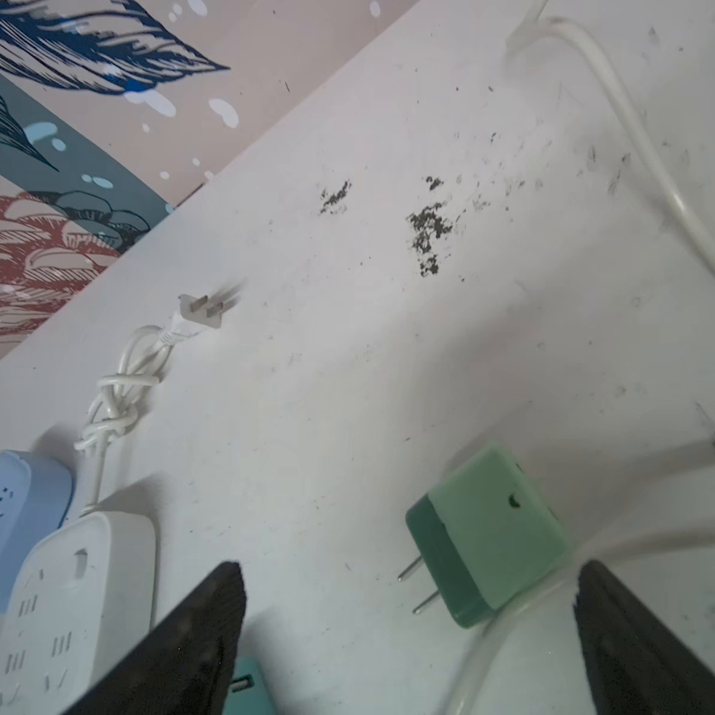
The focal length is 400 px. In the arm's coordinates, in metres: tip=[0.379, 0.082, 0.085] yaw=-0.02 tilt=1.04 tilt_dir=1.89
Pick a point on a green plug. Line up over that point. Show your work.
Green plug: pixel (487, 534)
Where the gripper would land: (477, 578)
Error right in the picture ≈ 0.005 m
Error up in the picture ≈ 0.012 m
Picture right, in the arm's axes = (cos(yaw), sin(yaw)) = (cos(-0.02), sin(-0.02)) = (1.000, -0.020)
Picture up, in the arm's axes = (-sin(yaw), cos(yaw)) = (0.020, 1.000)
Move = error right * picture right + error up * picture up = 0.005 * (1.000, -0.020) + 0.012 * (0.020, 1.000) = (0.005, 0.012) m
New position = tip + move = (0.379, 0.082) + (0.005, 0.012) = (0.384, 0.094) m
Length of the move = sqrt(0.005^2 + 0.012^2) = 0.013 m
Lined up to begin with (within 0.02 m)? 0.013 < 0.02, so yes
